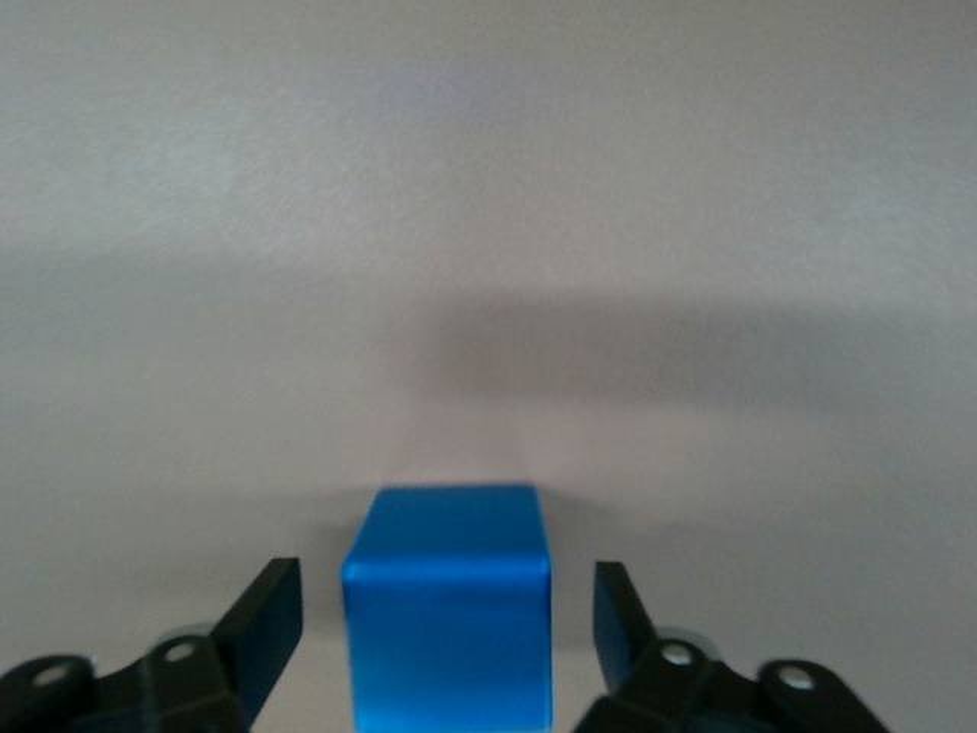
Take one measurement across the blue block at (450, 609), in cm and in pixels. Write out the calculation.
True size: about 4.9 cm
Edges: (344, 611), (550, 608)
Size in pixels = sqrt((550 - 344)^2 + (611 - 608)^2) = 206 px
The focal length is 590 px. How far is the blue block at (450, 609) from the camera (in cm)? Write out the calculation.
Distance from the camera = focal length * true size / size in pixels = 590 * 4.9 / 206 = 14.0 cm
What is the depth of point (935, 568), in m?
0.19
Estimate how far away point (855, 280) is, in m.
0.17
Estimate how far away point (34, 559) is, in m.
0.19
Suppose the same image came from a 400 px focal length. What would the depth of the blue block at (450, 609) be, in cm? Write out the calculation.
Distance from the camera = focal length * true size / size in pixels = 400 * 4.9 / 206 = 9.5 cm
